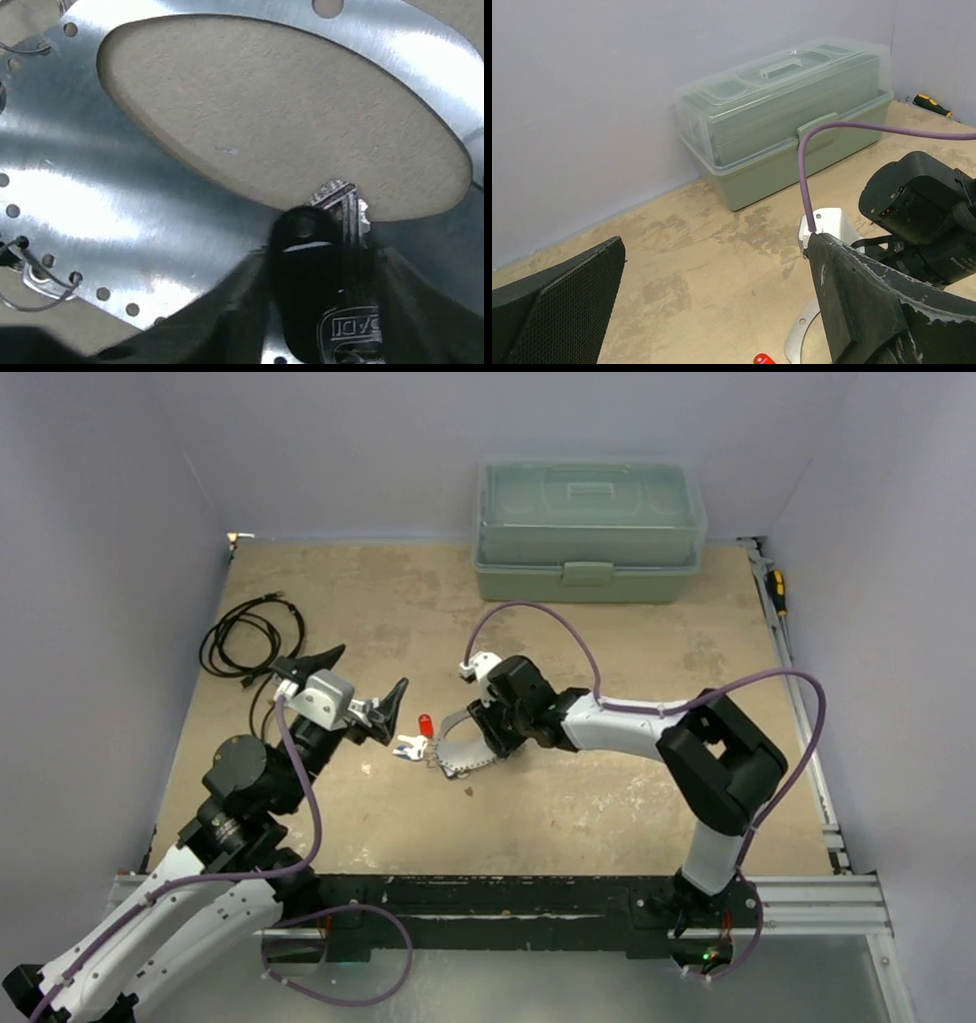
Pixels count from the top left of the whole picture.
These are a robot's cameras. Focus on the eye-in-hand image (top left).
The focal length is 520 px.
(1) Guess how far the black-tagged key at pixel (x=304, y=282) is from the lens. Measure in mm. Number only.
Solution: 147
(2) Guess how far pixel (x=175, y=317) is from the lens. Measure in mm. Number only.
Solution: 96
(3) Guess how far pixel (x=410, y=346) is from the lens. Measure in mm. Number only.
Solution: 86
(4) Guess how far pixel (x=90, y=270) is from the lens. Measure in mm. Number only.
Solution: 173
